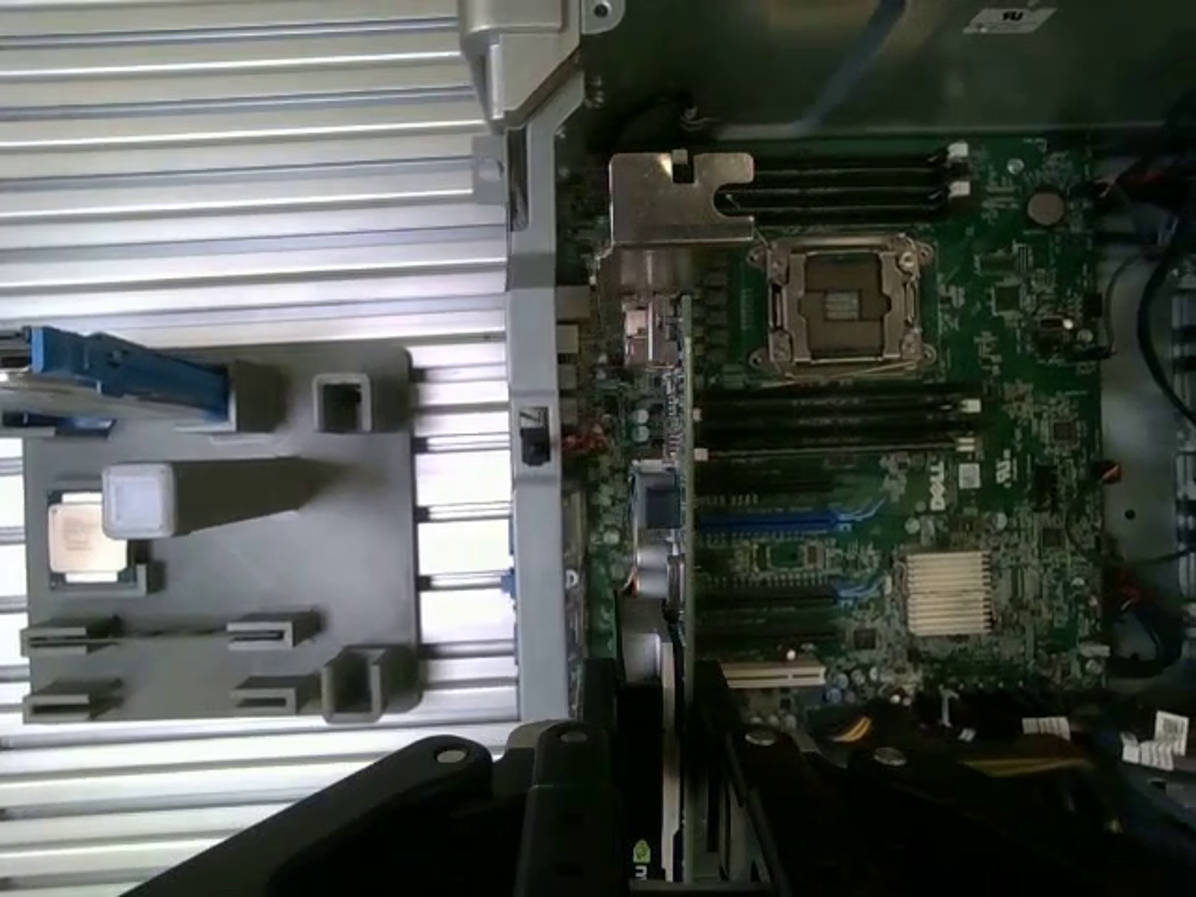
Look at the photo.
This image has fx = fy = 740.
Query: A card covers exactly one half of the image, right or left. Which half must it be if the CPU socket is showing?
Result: Left
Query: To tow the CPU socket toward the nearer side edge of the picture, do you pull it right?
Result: Yes
